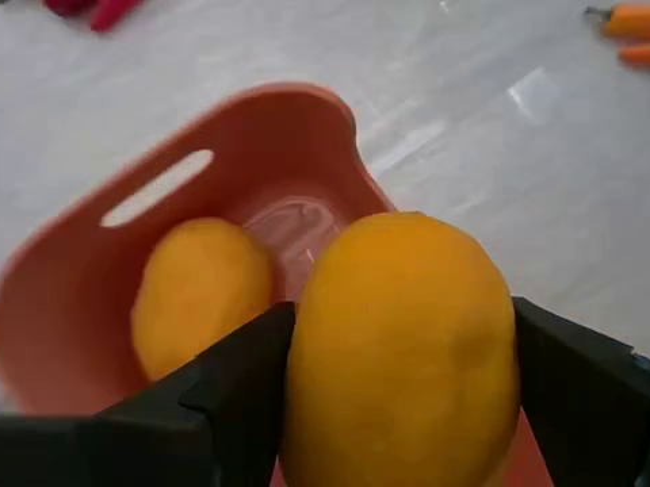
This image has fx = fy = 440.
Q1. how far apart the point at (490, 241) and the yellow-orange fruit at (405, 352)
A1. 16.4 cm

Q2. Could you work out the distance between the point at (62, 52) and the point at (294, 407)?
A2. 24.1 cm

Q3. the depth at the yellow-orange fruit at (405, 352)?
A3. 7.7 cm

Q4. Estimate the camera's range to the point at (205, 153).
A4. 18.8 cm

